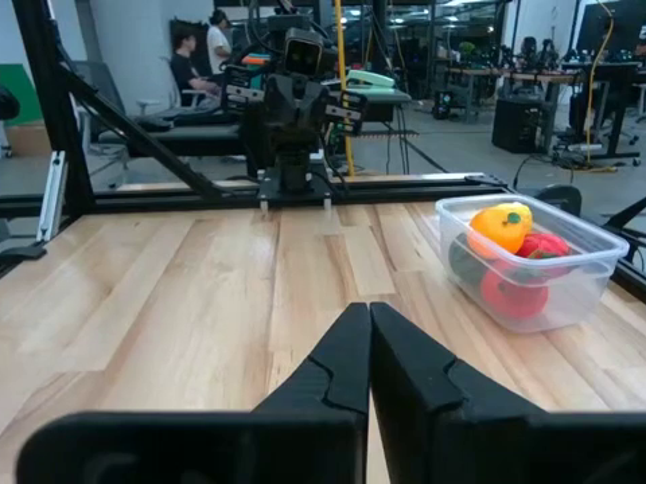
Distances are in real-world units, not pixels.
**Work out how far pixel (556, 147) is from pixel (28, 303). Answer in a sentence.**
The distance separating pixel (556, 147) and pixel (28, 303) is roughly 491.7 cm.

**What is the Euclidean distance between pixel (528, 117) and pixel (382, 293)? Answer in a sentence.**
Measured in 3D, the distance from pixel (528, 117) to pixel (382, 293) is 475.0 cm.

**How far away from the viewer does pixel (528, 117) sit? Answer in a sentence.**
Pixel (528, 117) has a depth from the camera of 452.1 cm.

